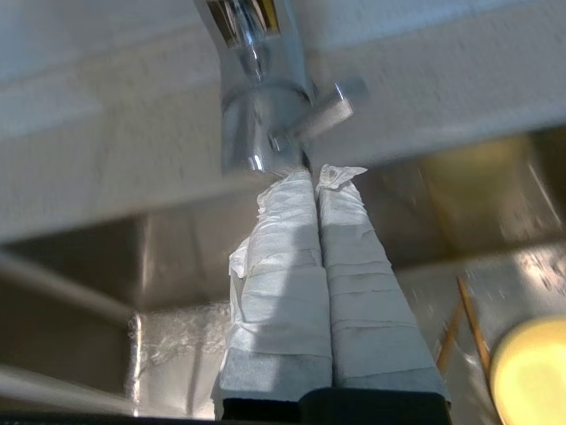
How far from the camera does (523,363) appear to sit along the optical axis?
0.36 metres

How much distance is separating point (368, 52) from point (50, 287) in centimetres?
32.8

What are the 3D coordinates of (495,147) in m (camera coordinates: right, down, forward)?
(0.134, -0.041, 0.265)

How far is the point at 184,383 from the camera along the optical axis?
0.42m

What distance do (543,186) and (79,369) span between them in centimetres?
42.4

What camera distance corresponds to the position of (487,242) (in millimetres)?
395

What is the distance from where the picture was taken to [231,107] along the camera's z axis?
0.21m

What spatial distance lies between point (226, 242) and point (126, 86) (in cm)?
14.3

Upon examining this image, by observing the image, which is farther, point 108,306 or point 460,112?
point 108,306

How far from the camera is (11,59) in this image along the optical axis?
300mm

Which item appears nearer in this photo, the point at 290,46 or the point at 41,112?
the point at 290,46

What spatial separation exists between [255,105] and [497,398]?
31.8cm

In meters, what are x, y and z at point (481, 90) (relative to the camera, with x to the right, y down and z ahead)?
(0.123, -0.076, 0.260)

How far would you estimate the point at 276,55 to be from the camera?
0.697ft

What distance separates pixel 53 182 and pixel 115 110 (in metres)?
0.07

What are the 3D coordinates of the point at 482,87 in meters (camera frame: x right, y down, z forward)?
(0.124, -0.078, 0.261)

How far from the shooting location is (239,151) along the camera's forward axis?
0.21 metres

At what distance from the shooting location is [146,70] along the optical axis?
0.31m

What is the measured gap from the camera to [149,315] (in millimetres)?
461

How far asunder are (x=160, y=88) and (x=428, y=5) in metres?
0.20

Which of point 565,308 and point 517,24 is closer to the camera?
point 517,24
